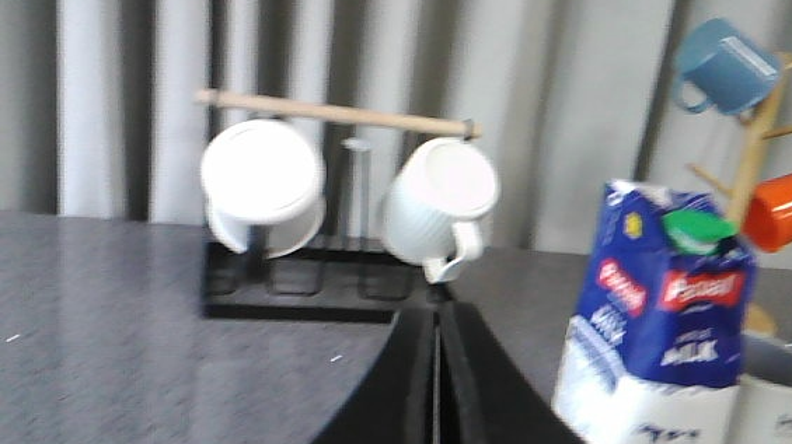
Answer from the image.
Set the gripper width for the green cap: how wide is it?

around 38mm

